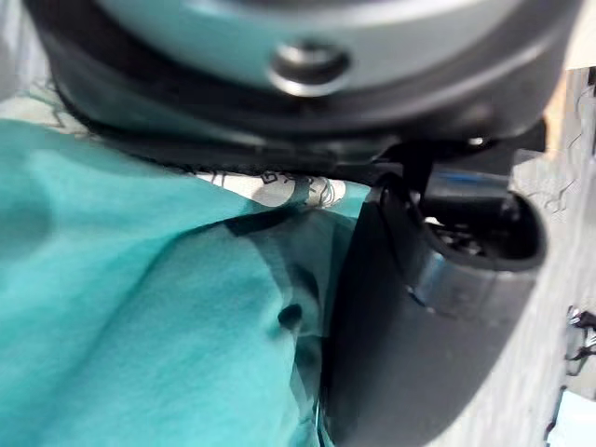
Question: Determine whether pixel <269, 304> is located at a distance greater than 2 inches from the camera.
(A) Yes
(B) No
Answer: (A)

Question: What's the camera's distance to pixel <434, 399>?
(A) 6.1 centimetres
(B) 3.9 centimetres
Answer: (A)

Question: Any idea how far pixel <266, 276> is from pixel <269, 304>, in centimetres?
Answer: 0.7 centimetres.

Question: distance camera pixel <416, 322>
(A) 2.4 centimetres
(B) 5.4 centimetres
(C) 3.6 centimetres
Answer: (B)

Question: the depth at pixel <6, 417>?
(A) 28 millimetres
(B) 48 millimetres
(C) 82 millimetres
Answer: (B)

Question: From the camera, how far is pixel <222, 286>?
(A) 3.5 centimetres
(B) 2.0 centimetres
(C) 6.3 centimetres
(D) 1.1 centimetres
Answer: (C)

